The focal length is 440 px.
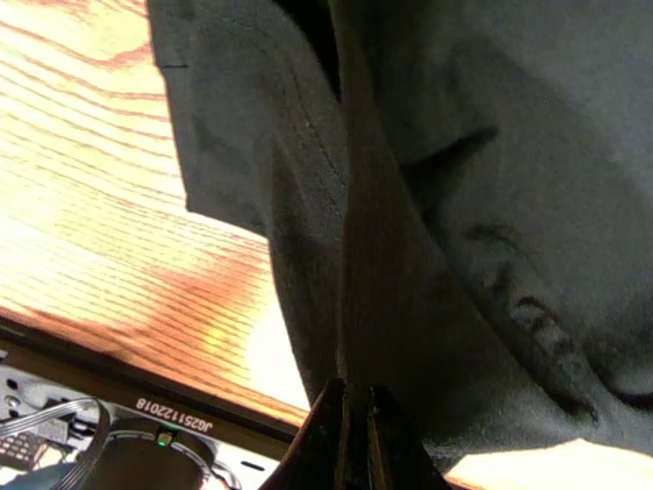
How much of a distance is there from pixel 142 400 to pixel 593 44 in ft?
0.915

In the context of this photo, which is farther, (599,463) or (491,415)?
(599,463)

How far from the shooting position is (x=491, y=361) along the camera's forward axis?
207 millimetres

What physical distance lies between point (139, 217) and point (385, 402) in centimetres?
16.6

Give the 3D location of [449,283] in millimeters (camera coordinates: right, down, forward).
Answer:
(56, 18, 197)

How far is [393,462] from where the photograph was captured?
0.060 metres

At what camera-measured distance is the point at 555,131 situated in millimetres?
155

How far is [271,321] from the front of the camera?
23.4 centimetres

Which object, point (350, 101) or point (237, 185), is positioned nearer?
point (350, 101)

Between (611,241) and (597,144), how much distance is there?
48 mm

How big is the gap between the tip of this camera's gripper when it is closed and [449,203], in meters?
0.107

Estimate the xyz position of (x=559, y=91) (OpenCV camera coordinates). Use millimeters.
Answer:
(81, -53, 147)

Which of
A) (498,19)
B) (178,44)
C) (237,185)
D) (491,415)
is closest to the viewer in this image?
(498,19)

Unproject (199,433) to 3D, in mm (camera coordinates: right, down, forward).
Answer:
(-74, 111, 266)

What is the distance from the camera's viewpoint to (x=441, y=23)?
0.456 ft

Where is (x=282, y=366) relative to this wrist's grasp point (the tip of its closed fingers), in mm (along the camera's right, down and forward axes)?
(-31, 36, 161)

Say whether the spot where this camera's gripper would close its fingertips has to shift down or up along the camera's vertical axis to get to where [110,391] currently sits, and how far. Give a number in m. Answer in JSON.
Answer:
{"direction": "down", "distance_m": 0.050}

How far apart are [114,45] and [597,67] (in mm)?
167

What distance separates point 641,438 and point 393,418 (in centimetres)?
23.4

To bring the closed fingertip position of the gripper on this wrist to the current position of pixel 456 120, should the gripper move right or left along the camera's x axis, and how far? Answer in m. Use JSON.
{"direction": "right", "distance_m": 0.041}

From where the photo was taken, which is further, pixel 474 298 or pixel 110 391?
pixel 110 391

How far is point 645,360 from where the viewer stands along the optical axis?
0.200 meters

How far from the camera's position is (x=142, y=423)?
0.258 meters

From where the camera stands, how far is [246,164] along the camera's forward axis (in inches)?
7.06

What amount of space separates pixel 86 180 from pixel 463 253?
168mm

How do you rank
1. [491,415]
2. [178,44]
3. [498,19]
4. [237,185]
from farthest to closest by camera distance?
[491,415]
[237,185]
[178,44]
[498,19]

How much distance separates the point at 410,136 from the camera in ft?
0.539
